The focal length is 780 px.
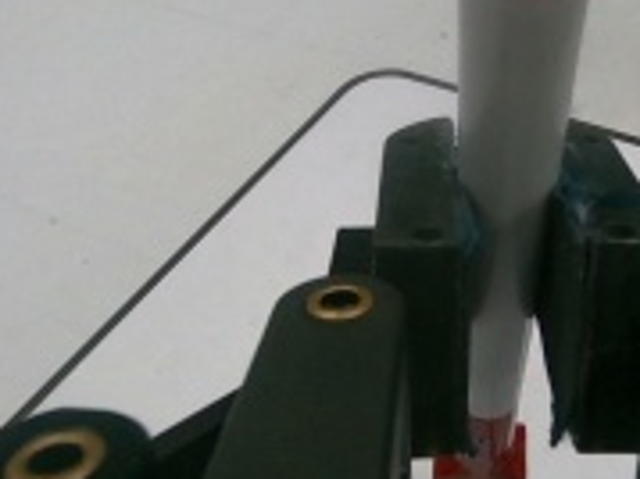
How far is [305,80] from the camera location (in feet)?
1.028

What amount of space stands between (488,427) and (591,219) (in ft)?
0.161

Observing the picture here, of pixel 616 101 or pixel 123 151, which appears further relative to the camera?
pixel 123 151

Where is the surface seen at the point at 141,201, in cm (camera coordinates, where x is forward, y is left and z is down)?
(28.2, 6.0, -1.3)

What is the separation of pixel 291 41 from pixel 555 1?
0.895ft

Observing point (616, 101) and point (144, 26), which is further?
point (144, 26)

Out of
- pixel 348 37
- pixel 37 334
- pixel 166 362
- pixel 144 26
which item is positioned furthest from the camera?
pixel 144 26

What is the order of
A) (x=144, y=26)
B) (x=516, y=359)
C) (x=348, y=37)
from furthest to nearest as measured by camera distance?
(x=144, y=26) → (x=348, y=37) → (x=516, y=359)

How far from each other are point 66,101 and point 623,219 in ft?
0.942

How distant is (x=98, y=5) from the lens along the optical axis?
0.381 m

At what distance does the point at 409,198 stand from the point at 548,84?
2.1 cm

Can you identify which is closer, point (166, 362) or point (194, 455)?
point (194, 455)

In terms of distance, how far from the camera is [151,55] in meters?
0.344

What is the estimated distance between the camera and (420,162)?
0.099m

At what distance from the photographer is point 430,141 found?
106 millimetres

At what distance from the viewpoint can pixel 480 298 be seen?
101 millimetres

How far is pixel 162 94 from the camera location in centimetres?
32.4

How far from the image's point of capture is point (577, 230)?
8.4cm

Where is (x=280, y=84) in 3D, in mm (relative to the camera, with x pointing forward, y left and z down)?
(315, 14, -62)

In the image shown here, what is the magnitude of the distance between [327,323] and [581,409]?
33 millimetres

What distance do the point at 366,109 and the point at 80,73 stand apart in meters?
0.131

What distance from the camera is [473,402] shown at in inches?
4.59

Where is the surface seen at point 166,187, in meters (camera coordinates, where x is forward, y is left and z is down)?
(0.286, 0.052, -0.018)
